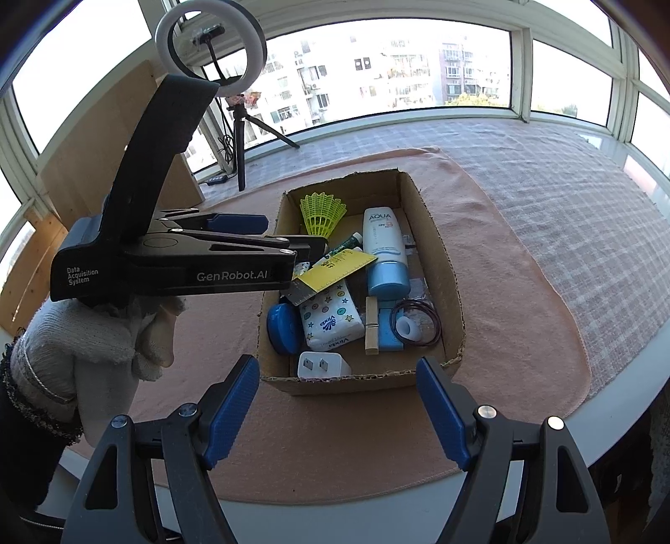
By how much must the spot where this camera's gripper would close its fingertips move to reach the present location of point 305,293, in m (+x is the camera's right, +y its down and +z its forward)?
(-0.031, -0.034, 0.117)

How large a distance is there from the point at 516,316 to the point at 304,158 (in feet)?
1.713

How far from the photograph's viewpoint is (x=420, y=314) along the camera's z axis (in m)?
0.253

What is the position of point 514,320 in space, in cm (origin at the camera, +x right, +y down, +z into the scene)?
(19.1, 3.2, 23.0)

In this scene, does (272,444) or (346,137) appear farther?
(346,137)

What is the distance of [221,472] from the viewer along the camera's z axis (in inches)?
8.03

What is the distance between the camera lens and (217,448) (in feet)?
0.207

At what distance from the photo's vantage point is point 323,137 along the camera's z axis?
58.6cm

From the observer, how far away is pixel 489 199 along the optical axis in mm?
330

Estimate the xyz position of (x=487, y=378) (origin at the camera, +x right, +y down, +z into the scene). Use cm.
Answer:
(14.4, 8.4, 20.6)

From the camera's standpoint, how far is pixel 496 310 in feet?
0.792

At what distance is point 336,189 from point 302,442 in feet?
1.019

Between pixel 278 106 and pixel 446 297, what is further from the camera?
pixel 278 106

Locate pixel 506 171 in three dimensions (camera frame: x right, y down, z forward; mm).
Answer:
(326, -228, 377)

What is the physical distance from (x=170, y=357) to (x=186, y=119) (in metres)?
0.142

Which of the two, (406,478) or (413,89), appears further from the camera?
(413,89)

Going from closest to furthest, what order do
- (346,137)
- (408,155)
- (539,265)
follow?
1. (539,265)
2. (408,155)
3. (346,137)

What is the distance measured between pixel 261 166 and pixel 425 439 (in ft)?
2.067

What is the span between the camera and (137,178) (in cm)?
7.6

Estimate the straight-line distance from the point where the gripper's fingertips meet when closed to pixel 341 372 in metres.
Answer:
0.073

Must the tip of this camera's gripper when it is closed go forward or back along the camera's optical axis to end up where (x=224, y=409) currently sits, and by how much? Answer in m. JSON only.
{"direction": "back", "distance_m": 0.055}

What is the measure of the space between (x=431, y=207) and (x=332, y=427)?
0.318 metres

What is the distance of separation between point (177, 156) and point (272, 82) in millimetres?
304

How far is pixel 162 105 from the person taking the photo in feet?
0.219

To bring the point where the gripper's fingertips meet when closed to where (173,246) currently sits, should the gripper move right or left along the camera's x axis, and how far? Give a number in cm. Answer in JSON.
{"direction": "left", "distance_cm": 7.3}

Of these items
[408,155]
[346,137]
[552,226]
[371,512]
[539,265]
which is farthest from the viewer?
[346,137]

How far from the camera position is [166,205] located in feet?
1.722
